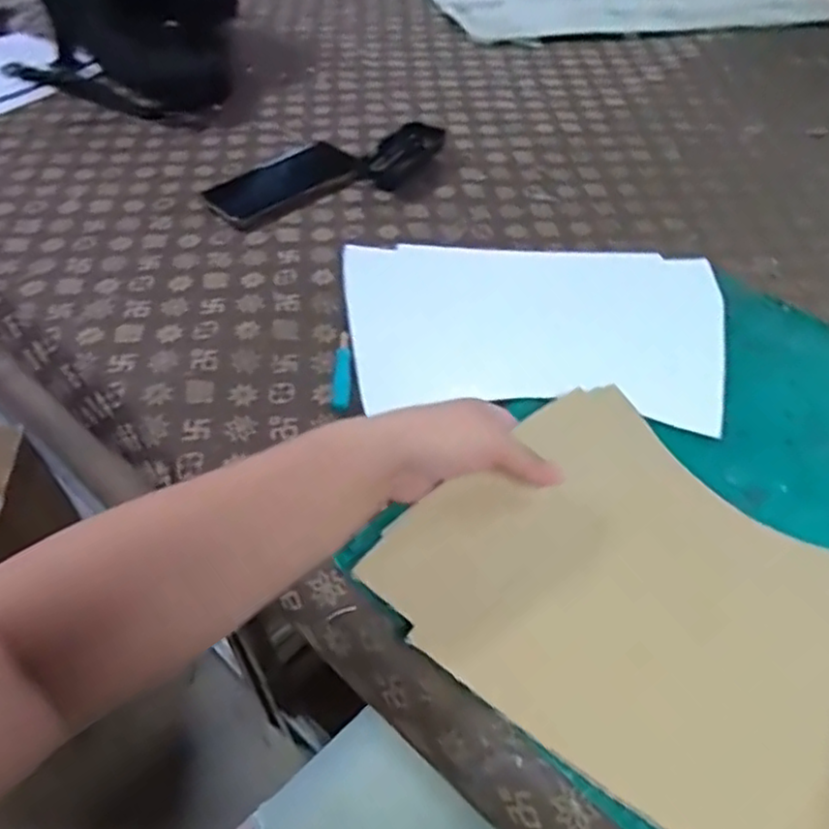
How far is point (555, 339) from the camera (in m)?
0.582
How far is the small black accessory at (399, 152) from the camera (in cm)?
75.1
